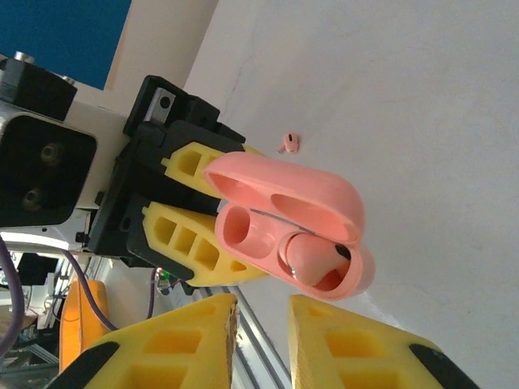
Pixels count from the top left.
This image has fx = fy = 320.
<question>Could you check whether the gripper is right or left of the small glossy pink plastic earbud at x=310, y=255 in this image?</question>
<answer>left</answer>
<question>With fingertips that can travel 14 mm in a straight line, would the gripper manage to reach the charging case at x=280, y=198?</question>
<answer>No.</answer>
